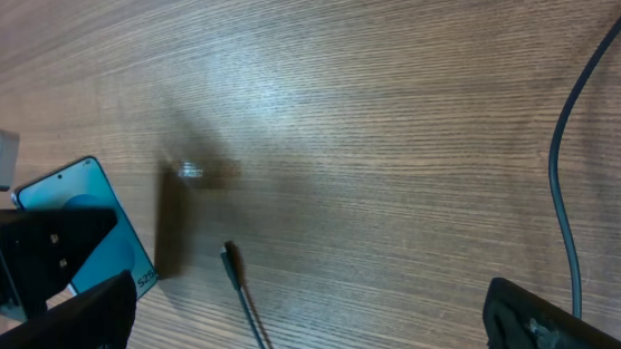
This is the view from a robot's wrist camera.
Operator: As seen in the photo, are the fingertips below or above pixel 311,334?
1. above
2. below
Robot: 1
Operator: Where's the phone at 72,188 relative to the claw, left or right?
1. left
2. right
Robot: 1
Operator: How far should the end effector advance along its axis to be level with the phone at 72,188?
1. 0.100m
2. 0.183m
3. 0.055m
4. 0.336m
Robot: 2
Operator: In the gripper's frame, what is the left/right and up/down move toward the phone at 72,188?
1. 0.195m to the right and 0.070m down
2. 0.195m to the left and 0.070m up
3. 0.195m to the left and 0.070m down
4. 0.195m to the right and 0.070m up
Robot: 3
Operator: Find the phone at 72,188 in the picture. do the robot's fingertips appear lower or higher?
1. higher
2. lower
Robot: 2
